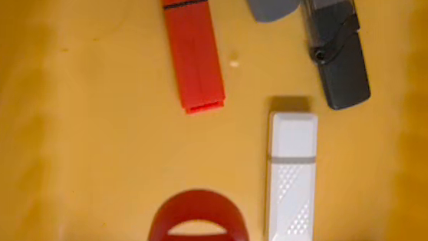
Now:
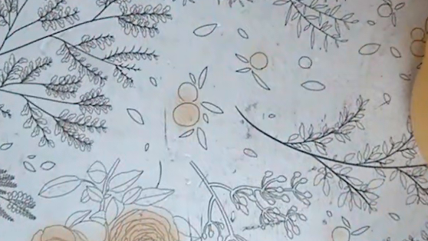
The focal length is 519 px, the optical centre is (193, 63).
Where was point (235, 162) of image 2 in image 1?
out of view
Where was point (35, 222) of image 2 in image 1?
out of view
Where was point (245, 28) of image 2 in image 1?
out of view
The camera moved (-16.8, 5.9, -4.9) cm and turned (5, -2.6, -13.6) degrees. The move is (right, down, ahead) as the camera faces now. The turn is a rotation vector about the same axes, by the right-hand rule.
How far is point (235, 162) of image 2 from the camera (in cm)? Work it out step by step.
Match in image 1: out of view, so can't triangulate
Estimated depth ≈ 24.7 cm
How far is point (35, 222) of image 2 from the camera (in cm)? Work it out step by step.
Match in image 1: out of view, so can't triangulate
Estimated depth ≈ 24.4 cm
